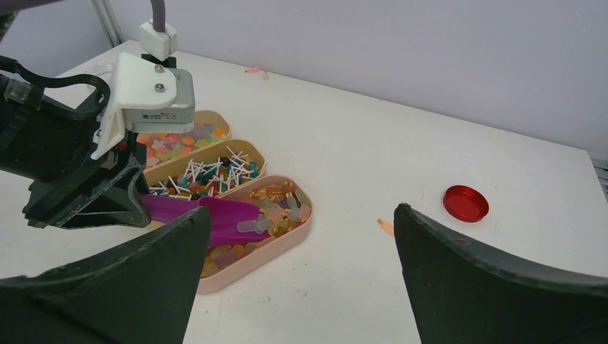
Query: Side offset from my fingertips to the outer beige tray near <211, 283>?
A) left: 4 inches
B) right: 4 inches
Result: A
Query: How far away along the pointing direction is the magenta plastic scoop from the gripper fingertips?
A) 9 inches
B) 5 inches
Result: B
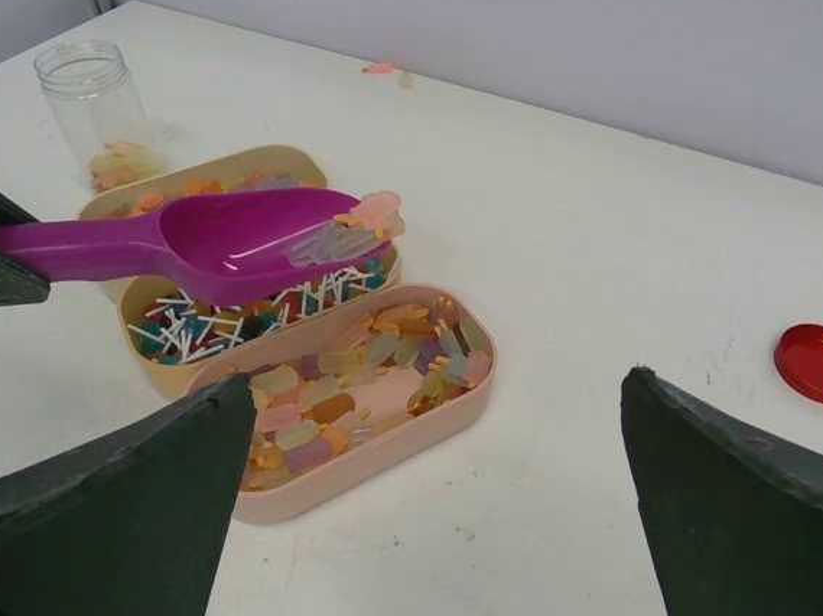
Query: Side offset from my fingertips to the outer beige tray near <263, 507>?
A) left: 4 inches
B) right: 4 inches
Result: A
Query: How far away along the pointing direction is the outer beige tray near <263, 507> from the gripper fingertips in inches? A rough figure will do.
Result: 2 inches
